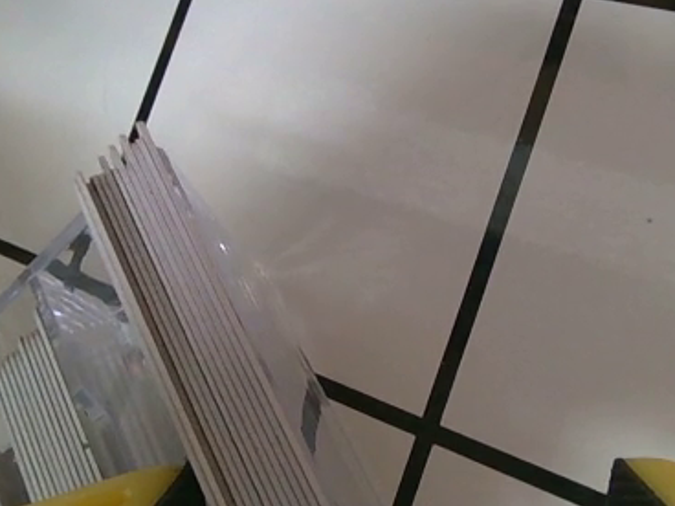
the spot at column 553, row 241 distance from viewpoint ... 14.6 centimetres
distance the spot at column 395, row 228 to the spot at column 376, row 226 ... 0.4 centimetres
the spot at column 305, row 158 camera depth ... 17.2 centimetres
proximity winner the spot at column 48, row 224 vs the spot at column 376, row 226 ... the spot at column 376, row 226
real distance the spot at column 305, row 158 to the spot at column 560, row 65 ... 6.2 centimetres
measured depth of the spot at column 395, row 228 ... 16.0 centimetres
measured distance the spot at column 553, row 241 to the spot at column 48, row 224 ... 13.4 centimetres
